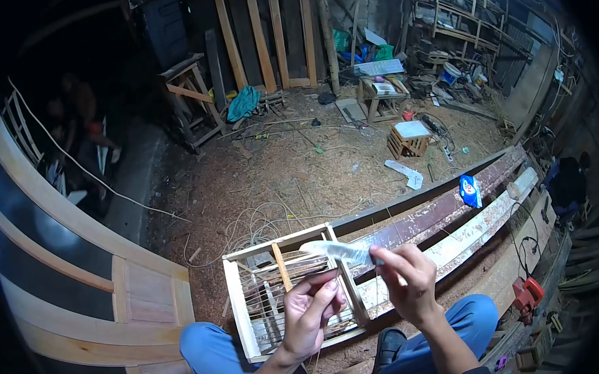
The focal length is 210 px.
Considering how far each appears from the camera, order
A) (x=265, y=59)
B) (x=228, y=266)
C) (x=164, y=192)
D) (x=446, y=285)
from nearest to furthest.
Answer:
1. (x=228, y=266)
2. (x=446, y=285)
3. (x=164, y=192)
4. (x=265, y=59)

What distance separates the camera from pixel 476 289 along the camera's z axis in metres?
0.514

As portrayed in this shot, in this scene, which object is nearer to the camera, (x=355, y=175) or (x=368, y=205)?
(x=368, y=205)

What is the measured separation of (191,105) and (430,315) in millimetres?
2416

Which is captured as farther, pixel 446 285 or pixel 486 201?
pixel 486 201

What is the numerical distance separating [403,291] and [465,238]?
27.66 inches

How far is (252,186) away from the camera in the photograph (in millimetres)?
1561

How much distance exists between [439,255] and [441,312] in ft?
1.748

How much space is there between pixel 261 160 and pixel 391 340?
5.126 feet

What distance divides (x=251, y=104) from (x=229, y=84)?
58.8 cm

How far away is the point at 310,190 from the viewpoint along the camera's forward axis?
1.494 metres

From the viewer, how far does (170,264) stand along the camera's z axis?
105.0 cm

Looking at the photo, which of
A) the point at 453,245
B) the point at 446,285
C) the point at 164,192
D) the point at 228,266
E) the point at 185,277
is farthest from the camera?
the point at 164,192

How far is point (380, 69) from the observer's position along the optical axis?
2.112 meters

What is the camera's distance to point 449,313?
290mm

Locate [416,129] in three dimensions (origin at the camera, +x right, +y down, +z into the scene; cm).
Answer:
(91.2, -45.3, 137.9)

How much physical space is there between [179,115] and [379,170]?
6.192ft

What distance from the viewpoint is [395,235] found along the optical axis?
69.1 cm

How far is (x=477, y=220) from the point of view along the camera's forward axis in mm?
663

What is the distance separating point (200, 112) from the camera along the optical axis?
209.8 centimetres

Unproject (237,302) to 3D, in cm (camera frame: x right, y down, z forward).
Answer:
(-11.3, 20.7, 31.8)

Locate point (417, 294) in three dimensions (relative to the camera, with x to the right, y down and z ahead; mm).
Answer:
(146, 134, 201)

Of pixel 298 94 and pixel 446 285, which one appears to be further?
pixel 298 94
